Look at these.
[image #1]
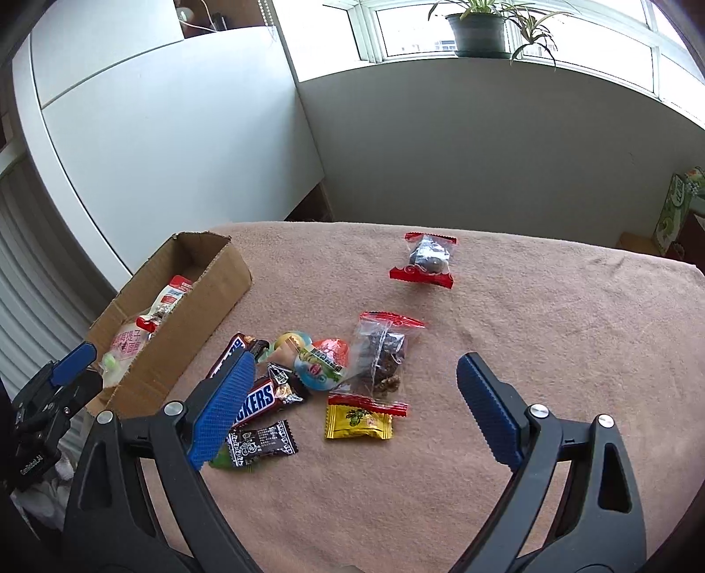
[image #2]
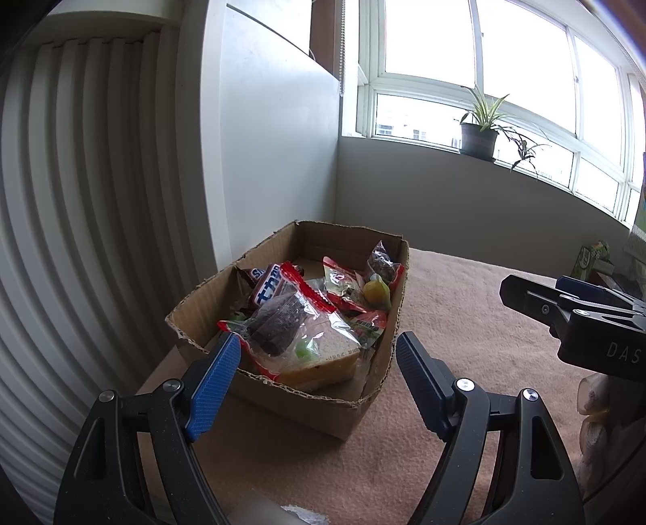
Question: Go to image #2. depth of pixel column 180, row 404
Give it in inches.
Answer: 2.5 inches

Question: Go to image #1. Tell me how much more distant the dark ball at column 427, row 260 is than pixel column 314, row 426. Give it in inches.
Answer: 1.9 inches

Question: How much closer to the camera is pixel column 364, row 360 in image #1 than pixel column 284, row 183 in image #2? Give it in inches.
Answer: 10.4 inches

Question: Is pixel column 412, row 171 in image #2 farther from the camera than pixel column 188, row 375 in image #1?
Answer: yes

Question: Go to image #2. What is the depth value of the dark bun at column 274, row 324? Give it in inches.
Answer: 6.1 inches

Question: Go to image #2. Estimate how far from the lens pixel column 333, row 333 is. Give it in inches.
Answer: 7.5 inches

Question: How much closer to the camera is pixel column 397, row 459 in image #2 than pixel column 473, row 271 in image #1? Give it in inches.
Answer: 4.4 inches

